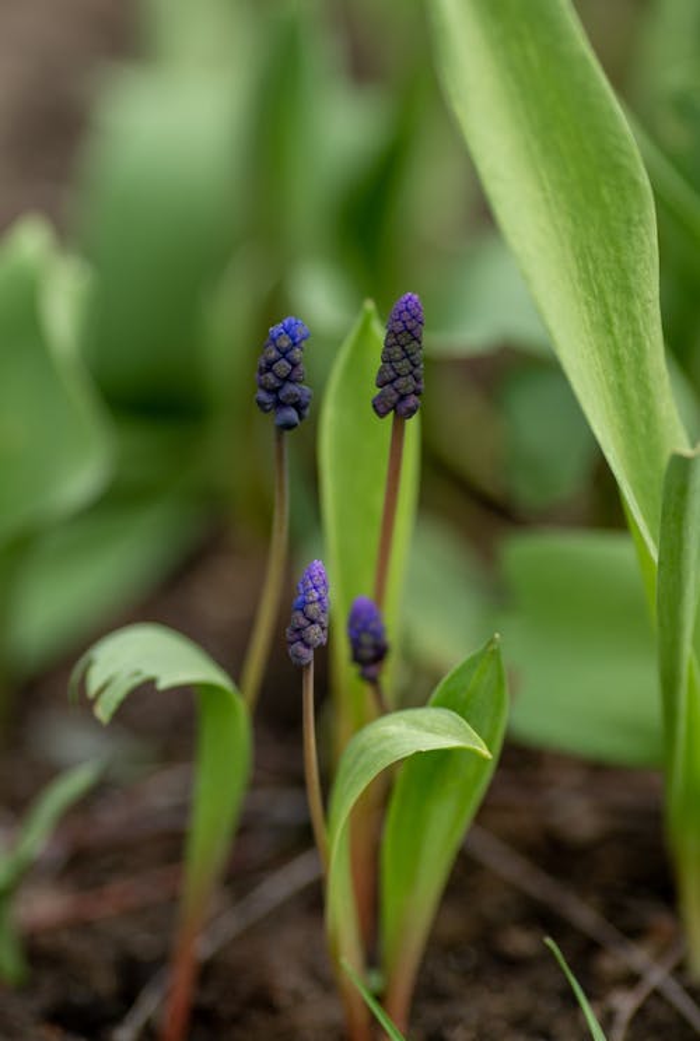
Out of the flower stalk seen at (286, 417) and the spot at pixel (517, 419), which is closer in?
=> flower stalk seen at (286, 417)
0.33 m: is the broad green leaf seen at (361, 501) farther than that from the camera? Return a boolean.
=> True
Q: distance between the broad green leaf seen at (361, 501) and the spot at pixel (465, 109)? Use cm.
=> 8
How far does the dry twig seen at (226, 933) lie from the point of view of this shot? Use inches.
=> 19
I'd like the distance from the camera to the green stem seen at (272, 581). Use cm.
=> 43
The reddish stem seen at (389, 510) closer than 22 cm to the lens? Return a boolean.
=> False
